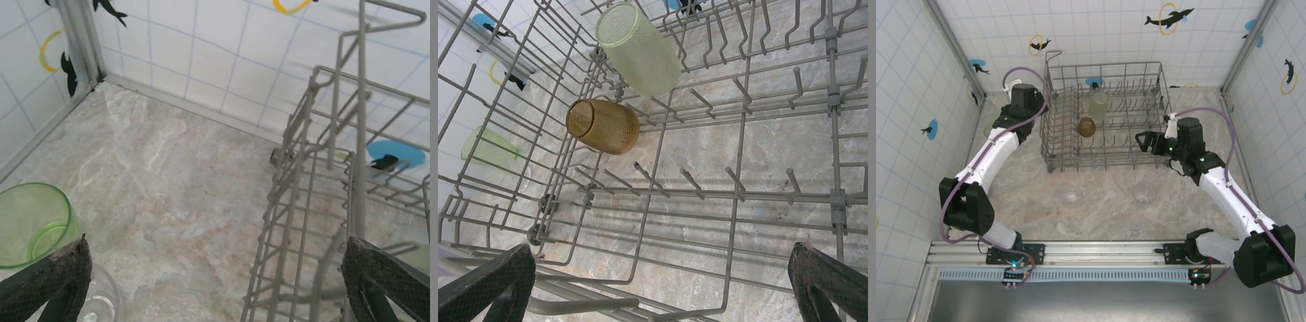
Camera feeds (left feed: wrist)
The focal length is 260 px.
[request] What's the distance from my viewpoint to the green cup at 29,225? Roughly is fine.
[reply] 0.31 meters, roughly.
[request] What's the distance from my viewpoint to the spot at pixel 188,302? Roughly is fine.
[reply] 0.31 meters, roughly.
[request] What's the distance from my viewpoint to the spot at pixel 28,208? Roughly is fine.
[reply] 0.29 meters, roughly.
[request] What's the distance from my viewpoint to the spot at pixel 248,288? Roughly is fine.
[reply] 0.32 meters, roughly.
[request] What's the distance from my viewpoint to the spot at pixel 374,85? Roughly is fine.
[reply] 0.33 meters, roughly.
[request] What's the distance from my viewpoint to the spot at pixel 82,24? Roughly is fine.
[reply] 0.42 meters, roughly.
